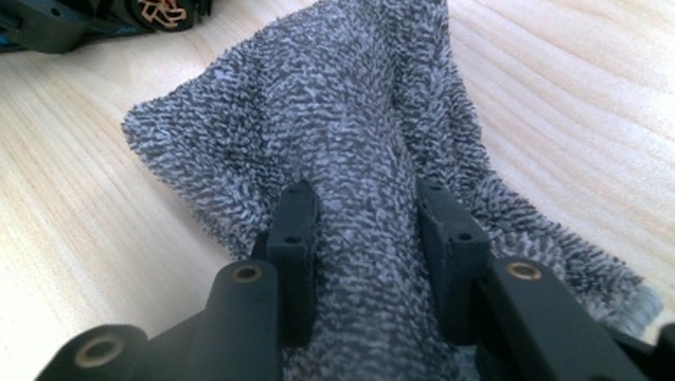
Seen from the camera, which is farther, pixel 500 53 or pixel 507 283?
pixel 500 53

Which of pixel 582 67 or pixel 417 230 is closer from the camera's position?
pixel 417 230

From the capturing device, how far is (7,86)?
14.7cm

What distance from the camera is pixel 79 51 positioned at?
0.150 metres

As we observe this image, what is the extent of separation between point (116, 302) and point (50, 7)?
0.105 meters

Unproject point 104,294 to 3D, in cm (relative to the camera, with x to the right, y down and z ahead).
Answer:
(-7.1, 3.2, 11.5)

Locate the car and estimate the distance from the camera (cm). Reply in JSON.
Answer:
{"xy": [69, 9], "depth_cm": 13.4}

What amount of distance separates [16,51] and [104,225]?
0.094 m

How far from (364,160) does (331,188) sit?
11mm

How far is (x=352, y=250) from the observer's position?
0.080 m

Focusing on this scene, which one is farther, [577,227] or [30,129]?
[30,129]

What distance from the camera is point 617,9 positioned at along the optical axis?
0.140 metres

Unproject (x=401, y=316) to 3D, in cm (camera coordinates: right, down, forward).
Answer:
(1.2, 2.4, 7.3)

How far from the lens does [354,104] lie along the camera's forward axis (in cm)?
9.8

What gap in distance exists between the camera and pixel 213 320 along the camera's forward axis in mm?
57

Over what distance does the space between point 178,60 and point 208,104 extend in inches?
2.42

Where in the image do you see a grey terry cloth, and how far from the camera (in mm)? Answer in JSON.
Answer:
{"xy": [334, 111], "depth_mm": 97}

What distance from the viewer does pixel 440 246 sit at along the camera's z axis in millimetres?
75

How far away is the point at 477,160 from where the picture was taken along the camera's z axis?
3.96 inches
